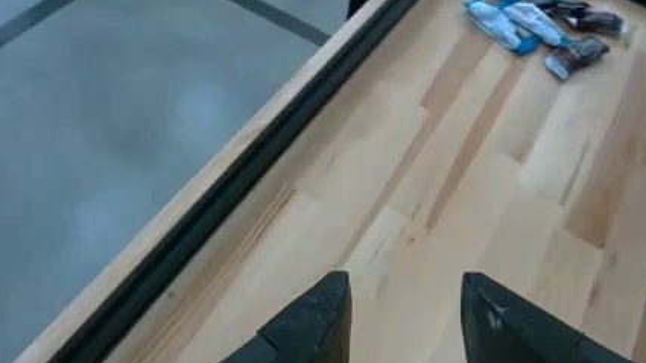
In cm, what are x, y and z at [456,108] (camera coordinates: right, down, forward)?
(13.1, -7.1, 47.4)

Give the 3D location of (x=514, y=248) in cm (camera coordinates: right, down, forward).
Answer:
(15.9, 5.5, 39.2)

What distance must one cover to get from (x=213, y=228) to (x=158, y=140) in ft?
4.018

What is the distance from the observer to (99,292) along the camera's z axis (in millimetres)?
342

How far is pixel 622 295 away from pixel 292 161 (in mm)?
294

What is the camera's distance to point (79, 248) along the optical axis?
1.318m

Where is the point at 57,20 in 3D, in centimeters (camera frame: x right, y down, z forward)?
(-89.7, -54.4, 178.1)

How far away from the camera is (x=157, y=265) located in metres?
0.356

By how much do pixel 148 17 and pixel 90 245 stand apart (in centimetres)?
89.7

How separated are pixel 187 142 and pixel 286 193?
119.1cm

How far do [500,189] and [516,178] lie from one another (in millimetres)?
21

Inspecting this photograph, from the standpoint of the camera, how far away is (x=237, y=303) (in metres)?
0.354

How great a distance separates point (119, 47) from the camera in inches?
68.13

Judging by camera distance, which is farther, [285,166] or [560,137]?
[560,137]

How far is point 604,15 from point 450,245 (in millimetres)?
369

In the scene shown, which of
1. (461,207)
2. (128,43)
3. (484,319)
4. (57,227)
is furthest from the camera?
(128,43)

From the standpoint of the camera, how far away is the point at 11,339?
1.178 metres

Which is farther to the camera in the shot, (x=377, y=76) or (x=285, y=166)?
(x=377, y=76)

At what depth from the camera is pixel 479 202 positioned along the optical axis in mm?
415

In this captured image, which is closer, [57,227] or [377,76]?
[377,76]

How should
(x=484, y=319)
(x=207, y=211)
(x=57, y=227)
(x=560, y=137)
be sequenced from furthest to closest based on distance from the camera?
1. (x=57, y=227)
2. (x=560, y=137)
3. (x=207, y=211)
4. (x=484, y=319)

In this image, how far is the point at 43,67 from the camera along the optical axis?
1658 millimetres

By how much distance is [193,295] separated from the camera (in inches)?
13.97
